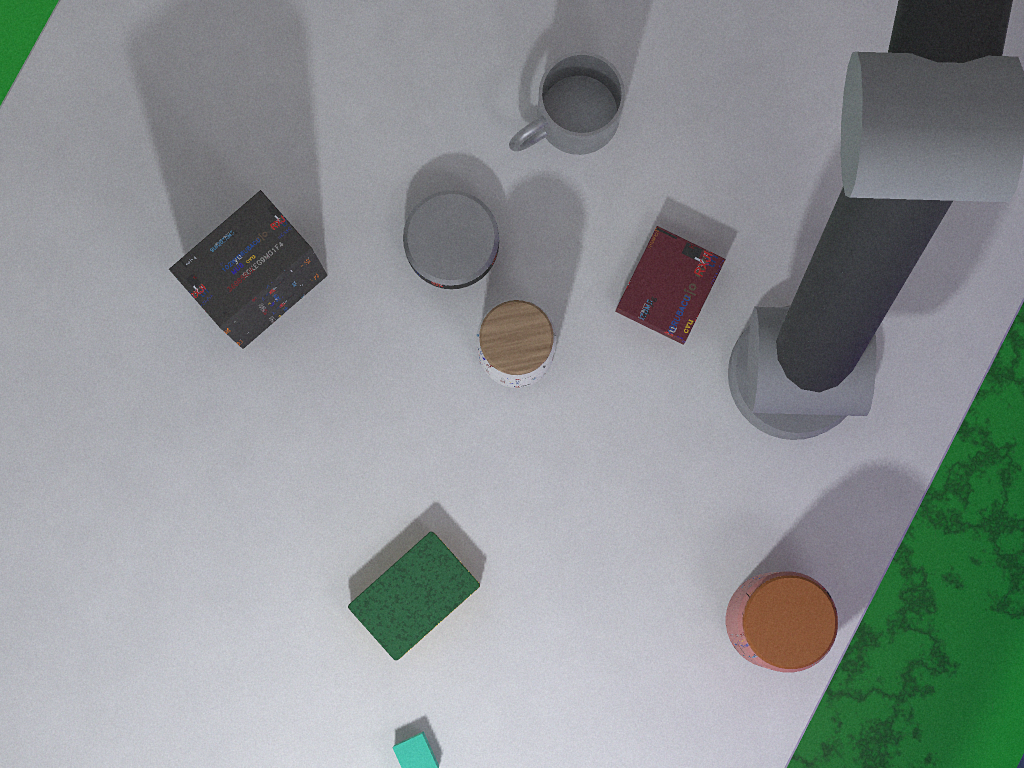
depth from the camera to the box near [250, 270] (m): 1.88
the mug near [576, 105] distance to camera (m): 2.05
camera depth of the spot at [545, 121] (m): 1.98
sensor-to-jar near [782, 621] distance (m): 1.88
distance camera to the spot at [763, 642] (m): 1.88
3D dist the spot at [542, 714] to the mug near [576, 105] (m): 0.55
